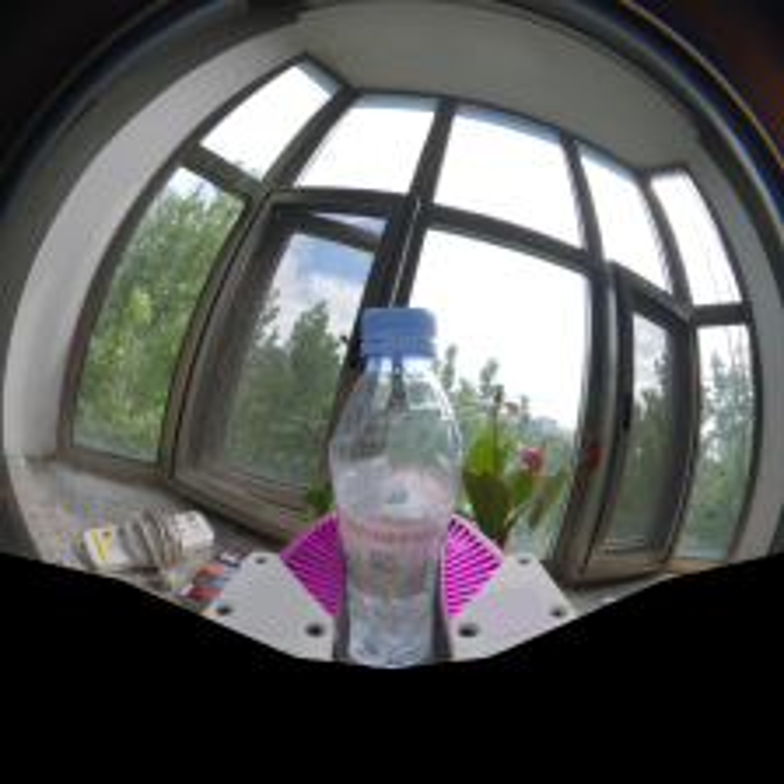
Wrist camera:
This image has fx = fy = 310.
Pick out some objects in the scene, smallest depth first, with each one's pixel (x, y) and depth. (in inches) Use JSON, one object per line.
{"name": "green potted plant", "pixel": [505, 484], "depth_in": 16.6}
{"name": "green potted plant", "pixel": [320, 502], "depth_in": 17.8}

